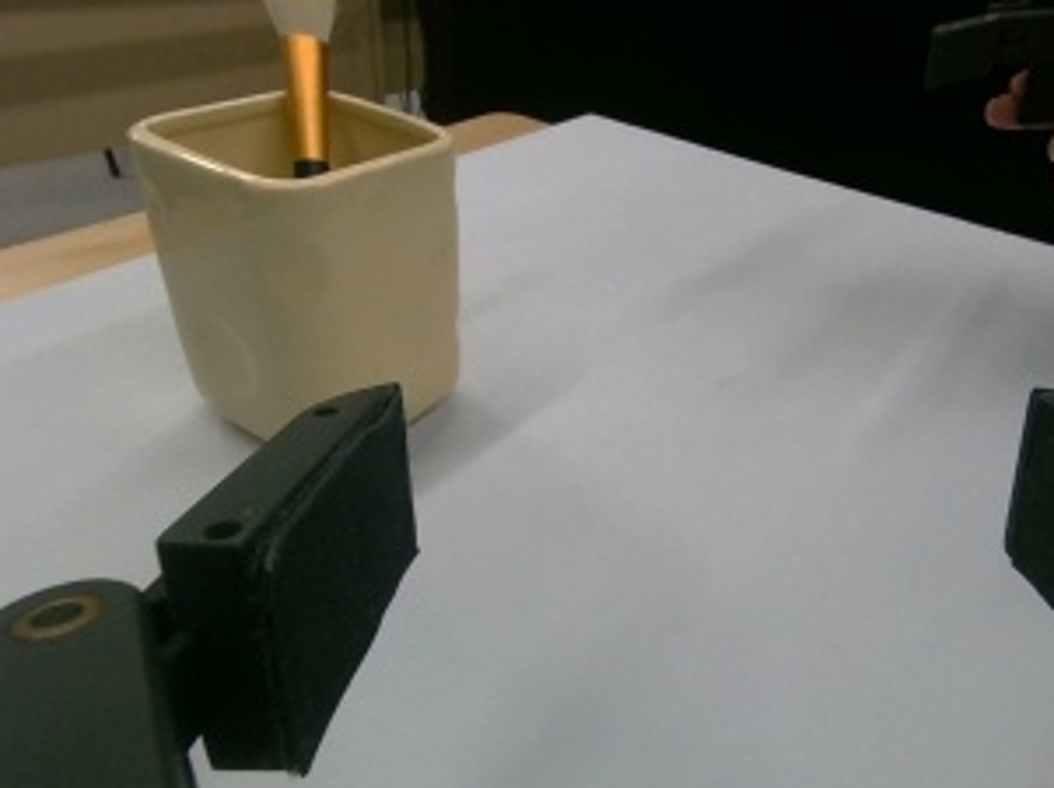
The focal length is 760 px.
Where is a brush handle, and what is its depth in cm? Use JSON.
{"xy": [309, 106], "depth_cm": 28.0}
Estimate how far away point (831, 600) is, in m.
0.264
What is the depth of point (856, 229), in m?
0.532
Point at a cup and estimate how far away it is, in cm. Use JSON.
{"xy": [302, 257], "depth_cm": 23.1}
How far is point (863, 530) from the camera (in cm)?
29.4
